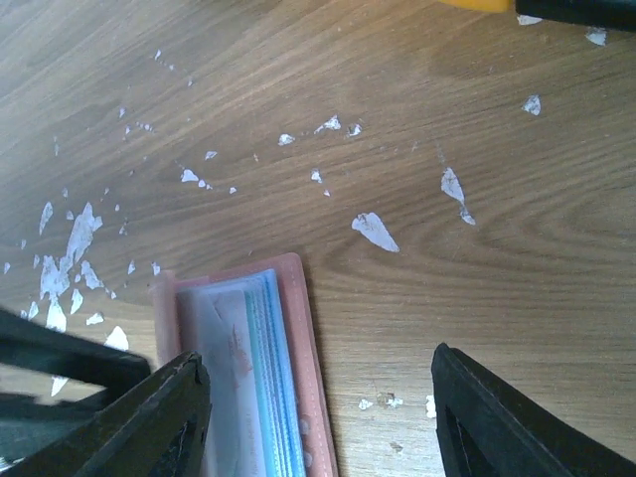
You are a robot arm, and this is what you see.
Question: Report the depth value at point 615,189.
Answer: around 11.6 centimetres

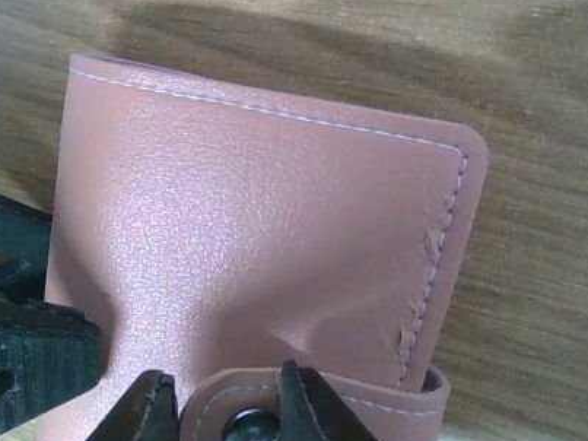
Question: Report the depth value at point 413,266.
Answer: around 9.1 centimetres

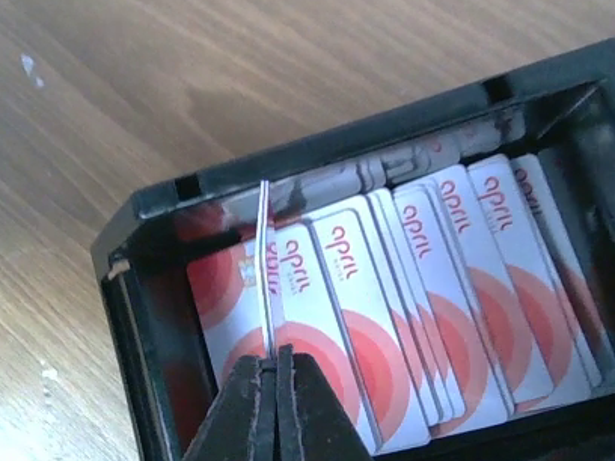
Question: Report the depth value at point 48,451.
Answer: around 24.4 centimetres

